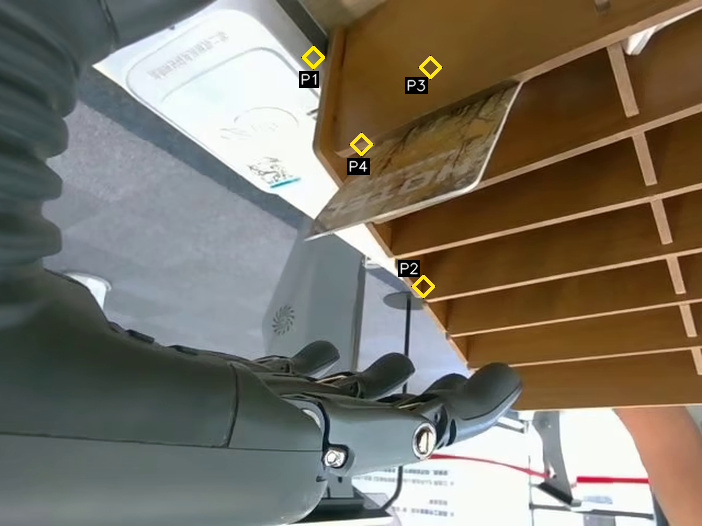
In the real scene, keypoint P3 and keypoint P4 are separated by 0.035 m, point to point.
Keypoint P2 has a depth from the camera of 0.213 m.
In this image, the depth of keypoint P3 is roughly 0.160 m.
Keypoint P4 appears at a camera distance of 0.169 m.
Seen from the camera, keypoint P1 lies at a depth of 0.194 m.
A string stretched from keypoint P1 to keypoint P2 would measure 0.108 m.
